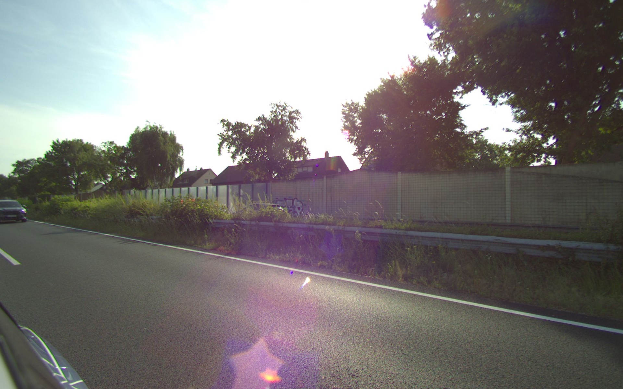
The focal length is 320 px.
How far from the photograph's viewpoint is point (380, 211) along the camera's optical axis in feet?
70.6

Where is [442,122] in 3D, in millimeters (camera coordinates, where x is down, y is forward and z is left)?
(-4592, 21435, -8967)

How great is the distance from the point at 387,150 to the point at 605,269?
817 inches

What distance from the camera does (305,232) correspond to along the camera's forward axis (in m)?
9.36

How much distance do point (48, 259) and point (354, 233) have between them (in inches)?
313

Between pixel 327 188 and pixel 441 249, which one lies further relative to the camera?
pixel 327 188

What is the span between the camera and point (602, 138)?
17.2 m

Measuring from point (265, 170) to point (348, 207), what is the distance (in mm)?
16092

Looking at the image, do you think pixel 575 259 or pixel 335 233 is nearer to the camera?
pixel 575 259

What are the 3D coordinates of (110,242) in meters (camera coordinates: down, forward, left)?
(1.74, 11.78, 7.15)

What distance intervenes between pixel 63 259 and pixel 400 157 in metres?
20.8

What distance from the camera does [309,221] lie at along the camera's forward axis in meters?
9.52

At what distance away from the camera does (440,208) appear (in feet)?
62.3

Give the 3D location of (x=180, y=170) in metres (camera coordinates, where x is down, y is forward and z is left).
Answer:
(-4.04, 57.76, 22.44)

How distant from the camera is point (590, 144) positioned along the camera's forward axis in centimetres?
1715

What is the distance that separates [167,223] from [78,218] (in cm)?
1391

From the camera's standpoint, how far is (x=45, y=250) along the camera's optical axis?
9.94 m

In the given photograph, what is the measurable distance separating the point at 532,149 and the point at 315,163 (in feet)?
130

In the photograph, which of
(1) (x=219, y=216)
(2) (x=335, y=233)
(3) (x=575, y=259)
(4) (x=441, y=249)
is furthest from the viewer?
(1) (x=219, y=216)

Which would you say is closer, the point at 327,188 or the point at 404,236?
the point at 404,236

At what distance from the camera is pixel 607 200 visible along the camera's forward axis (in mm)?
14356

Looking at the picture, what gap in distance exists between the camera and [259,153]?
122 feet

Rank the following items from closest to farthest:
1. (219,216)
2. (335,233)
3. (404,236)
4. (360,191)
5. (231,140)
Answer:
(404,236)
(335,233)
(219,216)
(360,191)
(231,140)
